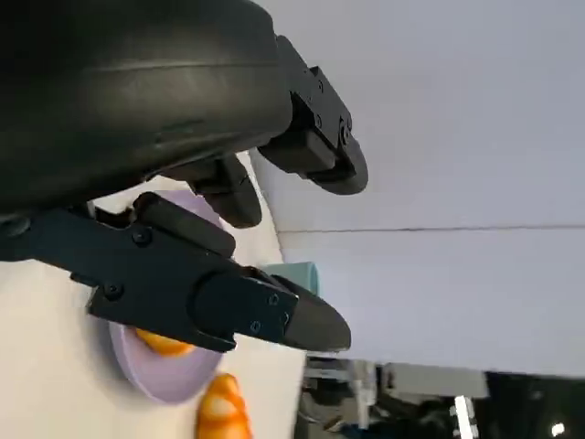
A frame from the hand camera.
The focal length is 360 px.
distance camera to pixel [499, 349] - 0.741 m
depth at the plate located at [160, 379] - 0.326 m
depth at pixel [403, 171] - 0.578 m
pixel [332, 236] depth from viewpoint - 0.691 m
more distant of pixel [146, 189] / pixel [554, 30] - pixel [554, 30]
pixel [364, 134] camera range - 0.562 m
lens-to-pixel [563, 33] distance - 0.425 m
